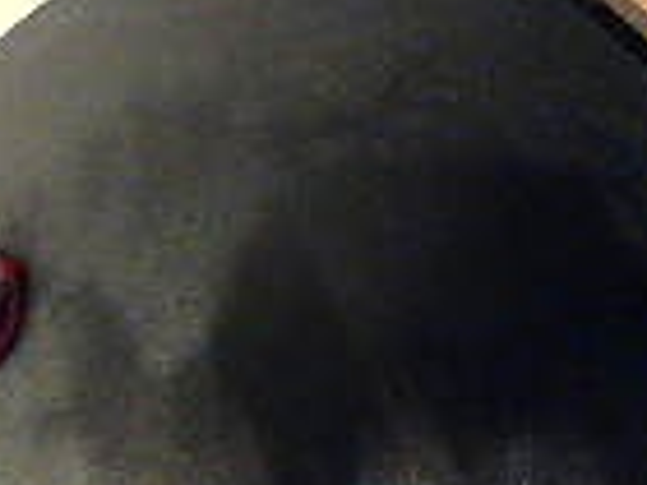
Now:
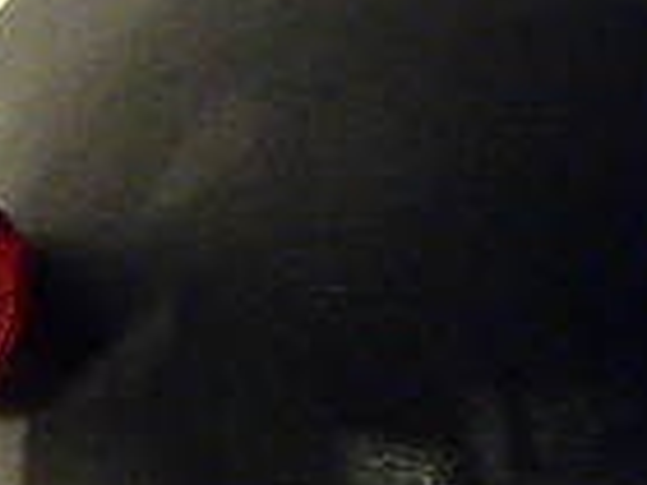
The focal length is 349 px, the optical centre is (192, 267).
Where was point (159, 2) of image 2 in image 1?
[4, 165]
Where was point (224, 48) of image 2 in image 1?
[16, 213]
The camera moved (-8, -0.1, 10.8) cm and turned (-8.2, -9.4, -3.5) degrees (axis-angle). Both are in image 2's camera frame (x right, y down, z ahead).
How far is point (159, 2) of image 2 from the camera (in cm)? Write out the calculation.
Same point in image 1: (4, 165)
Lens distortion: too large to triangulate
Depth ≈ 12.8 cm
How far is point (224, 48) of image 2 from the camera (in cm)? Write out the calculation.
Same point in image 1: (16, 213)
Lens distortion: too large to triangulate
Depth ≈ 9.4 cm
